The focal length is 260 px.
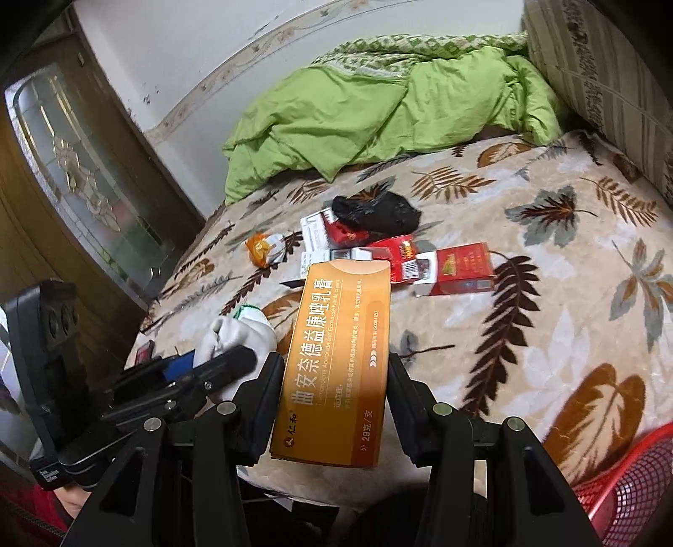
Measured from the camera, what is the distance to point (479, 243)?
254 mm

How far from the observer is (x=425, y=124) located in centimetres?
51.3

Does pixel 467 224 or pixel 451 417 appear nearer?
pixel 451 417

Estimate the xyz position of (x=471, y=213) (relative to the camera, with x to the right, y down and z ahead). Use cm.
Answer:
(20.3, -11.2, 32.6)

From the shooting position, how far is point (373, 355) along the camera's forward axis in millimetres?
108

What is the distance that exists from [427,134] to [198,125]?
1009 mm

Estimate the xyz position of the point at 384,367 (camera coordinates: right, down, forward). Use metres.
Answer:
(0.022, 0.033, 0.105)

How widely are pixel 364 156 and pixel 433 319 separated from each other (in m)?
0.512

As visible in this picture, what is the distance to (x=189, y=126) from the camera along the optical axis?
90.1cm

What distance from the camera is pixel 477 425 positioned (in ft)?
0.219

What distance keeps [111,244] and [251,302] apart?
86.4 centimetres

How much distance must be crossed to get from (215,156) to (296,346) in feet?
4.092

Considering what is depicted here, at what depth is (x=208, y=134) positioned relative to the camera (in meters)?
0.932

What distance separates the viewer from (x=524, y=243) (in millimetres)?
248

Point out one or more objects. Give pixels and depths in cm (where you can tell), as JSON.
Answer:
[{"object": "red mesh bin", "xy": [631, 484]}, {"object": "black plastic bag", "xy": [377, 215], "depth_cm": 29.9}, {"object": "orange wrapper", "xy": [259, 248], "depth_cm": 41.9}, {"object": "long orange medicine box", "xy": [337, 358], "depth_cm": 10.7}]

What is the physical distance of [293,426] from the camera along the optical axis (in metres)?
0.092

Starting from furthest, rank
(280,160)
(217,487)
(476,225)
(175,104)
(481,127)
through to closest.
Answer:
(175,104)
(280,160)
(481,127)
(476,225)
(217,487)

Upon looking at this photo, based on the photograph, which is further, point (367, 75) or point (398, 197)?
point (367, 75)
